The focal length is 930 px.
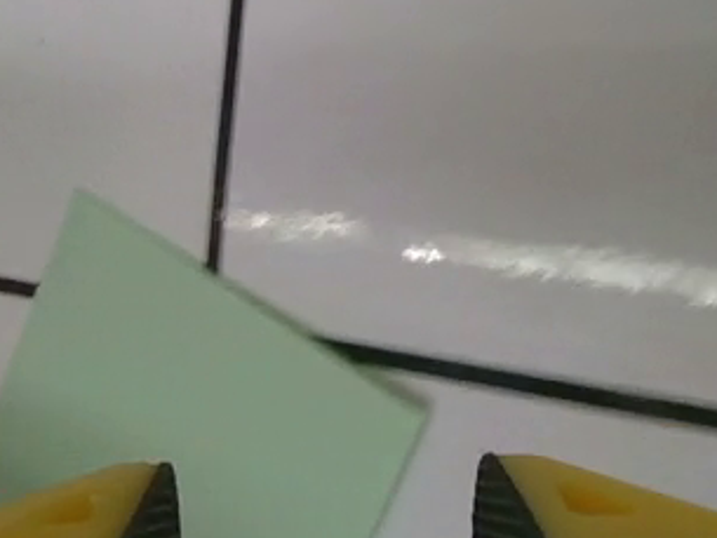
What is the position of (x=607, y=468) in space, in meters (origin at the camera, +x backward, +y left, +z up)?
(-0.153, -0.039, -0.031)

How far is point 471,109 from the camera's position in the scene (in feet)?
0.529

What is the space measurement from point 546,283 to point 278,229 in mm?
53

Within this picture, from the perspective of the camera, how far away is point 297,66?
17.7 cm

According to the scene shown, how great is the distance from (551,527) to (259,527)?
0.116m

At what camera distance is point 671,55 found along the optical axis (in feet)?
0.478

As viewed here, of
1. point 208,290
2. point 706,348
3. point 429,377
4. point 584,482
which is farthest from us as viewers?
point 208,290

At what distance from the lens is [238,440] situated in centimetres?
18.5

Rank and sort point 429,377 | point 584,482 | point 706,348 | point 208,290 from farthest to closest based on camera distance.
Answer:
1. point 208,290
2. point 429,377
3. point 706,348
4. point 584,482

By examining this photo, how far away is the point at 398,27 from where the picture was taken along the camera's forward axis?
16.7 cm

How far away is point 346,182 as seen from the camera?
173 mm

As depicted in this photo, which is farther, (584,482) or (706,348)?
(706,348)

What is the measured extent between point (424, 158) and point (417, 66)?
0.017 meters

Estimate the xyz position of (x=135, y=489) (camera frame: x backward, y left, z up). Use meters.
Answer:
(-0.083, 0.020, -0.019)

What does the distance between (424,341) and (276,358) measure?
0.031 metres

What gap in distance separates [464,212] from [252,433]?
61mm

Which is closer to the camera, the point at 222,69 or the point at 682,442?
the point at 682,442

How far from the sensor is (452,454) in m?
0.165

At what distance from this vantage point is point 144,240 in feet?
0.639

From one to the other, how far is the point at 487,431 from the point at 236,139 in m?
0.074

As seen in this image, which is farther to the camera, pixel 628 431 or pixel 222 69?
pixel 222 69

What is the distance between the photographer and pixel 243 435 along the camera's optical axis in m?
0.185

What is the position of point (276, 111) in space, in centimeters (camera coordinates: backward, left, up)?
(-17.9, 1.6, 3.1)
